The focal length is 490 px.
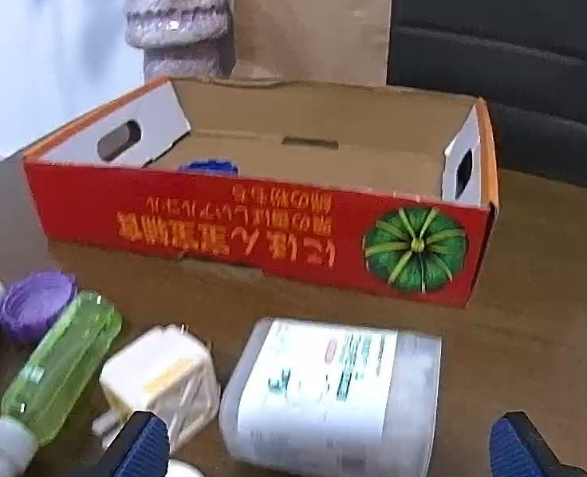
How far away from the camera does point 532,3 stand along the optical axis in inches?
14.67

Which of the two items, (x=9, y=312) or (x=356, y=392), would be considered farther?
(x=9, y=312)

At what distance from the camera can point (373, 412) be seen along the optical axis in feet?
0.551

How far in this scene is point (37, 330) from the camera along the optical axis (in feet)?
0.816

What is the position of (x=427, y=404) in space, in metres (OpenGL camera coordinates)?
(0.049, -0.061, -0.169)

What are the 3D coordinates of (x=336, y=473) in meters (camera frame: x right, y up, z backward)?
(0.016, -0.090, -0.172)

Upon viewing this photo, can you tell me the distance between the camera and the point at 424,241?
26.0 centimetres

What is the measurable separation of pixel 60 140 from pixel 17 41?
62.2 cm

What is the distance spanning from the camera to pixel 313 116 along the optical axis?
1.566 feet

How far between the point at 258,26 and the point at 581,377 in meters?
0.504

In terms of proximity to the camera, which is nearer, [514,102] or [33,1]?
[514,102]

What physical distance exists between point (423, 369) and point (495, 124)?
33.8cm

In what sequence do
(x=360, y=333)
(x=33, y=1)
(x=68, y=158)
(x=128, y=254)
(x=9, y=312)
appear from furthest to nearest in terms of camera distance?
(x=33, y=1), (x=68, y=158), (x=128, y=254), (x=9, y=312), (x=360, y=333)

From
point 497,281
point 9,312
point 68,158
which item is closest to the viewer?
point 9,312

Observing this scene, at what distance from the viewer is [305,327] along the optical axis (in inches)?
8.31

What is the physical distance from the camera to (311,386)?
0.181 m

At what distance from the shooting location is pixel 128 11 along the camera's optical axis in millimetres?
524

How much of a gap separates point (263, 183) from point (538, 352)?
18.2cm

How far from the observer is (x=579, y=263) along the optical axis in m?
0.315

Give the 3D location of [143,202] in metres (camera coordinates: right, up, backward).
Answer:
(-0.097, 0.024, -0.306)

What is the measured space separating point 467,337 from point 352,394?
0.111 m

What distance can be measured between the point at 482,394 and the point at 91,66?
2.543 feet

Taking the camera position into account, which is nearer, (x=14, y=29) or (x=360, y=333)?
(x=360, y=333)
